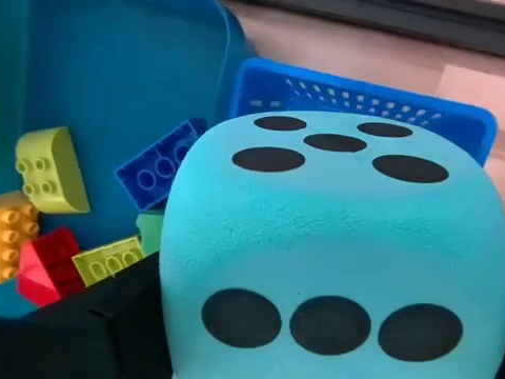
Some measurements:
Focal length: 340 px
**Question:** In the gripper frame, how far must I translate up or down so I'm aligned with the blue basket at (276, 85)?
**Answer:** up: 0.04 m

